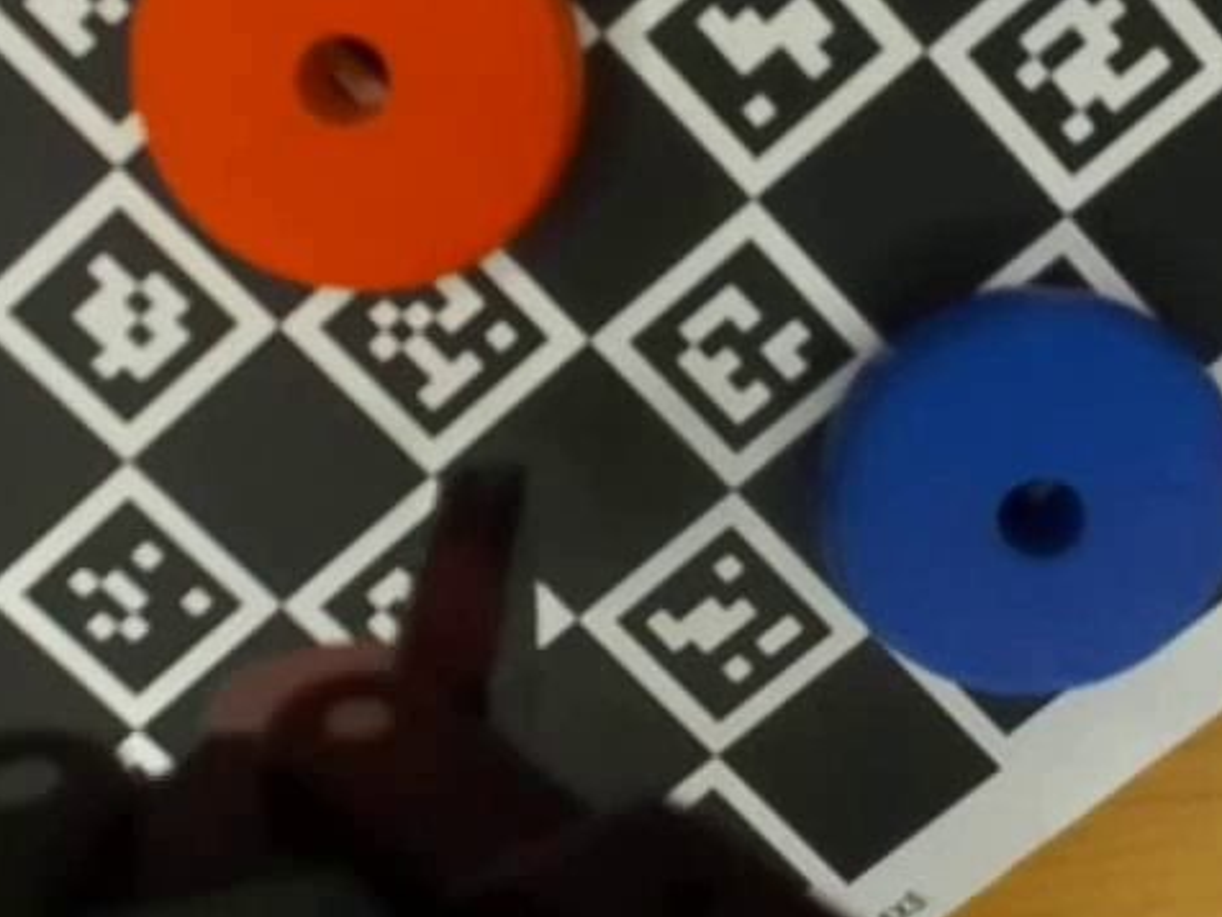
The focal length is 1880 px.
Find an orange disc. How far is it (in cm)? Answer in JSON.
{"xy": [358, 44], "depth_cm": 16.0}
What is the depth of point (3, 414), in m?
0.17
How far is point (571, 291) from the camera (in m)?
0.17
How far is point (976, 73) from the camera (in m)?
0.17
